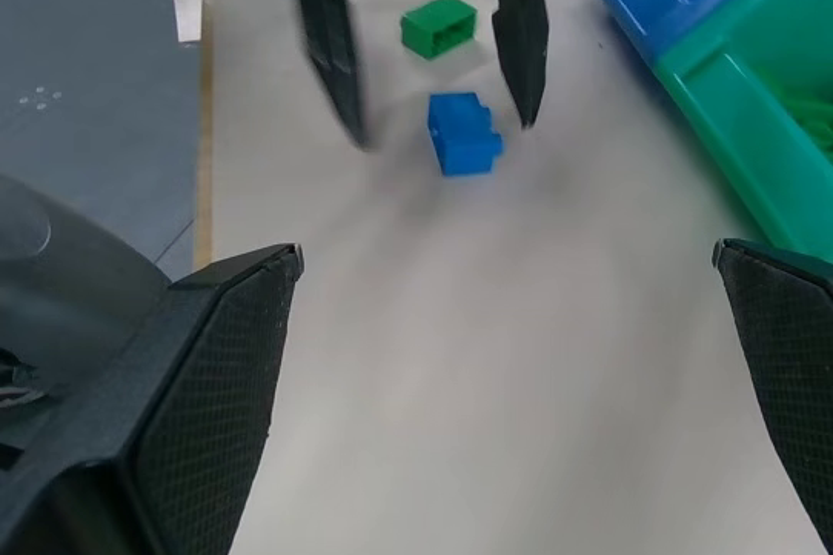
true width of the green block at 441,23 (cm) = 2.4
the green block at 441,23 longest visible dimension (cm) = 3.7
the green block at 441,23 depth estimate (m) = 0.276
